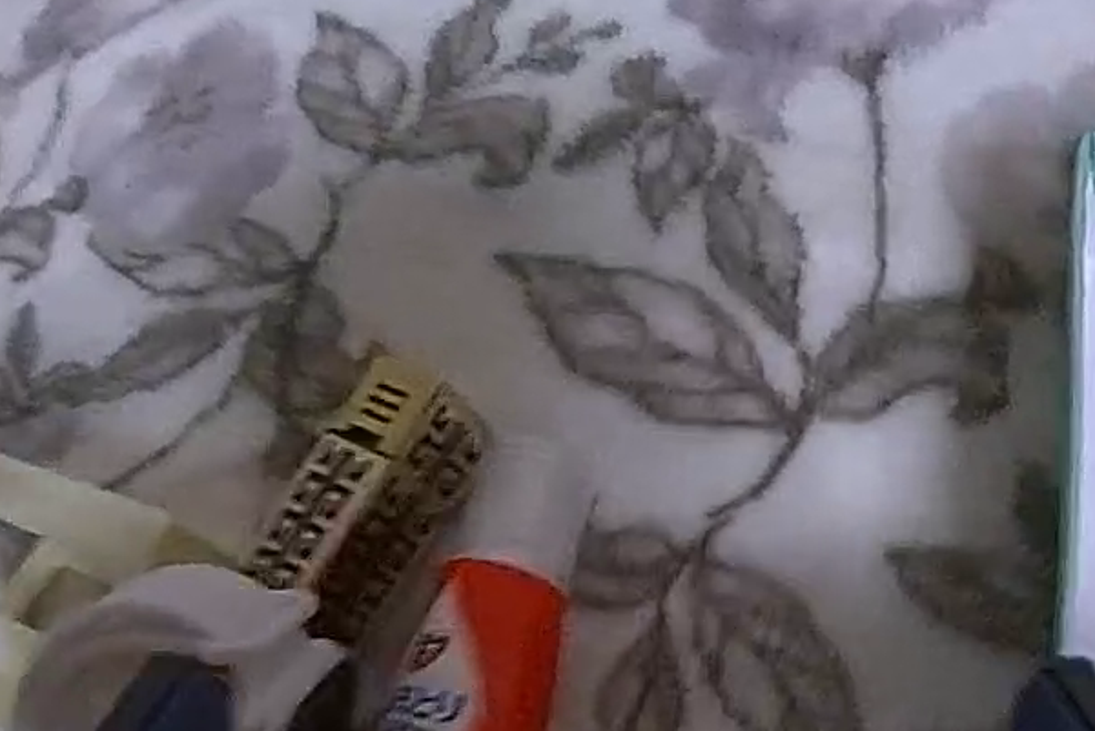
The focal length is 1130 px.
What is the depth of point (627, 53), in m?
0.227
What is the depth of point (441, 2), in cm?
25.0
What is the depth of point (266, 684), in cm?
13.6
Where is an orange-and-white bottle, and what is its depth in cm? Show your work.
Pixel: (461, 730)
Opposite edges: (401, 658), (552, 700)
Apparent size = sqrt((552 - 401)**2 + (700 - 658)**2) = 157 px
True size ~ 2.2 cm
Distance = focal length * true size / apparent size = 1130 * 2.2 / 157 = 15.8 cm
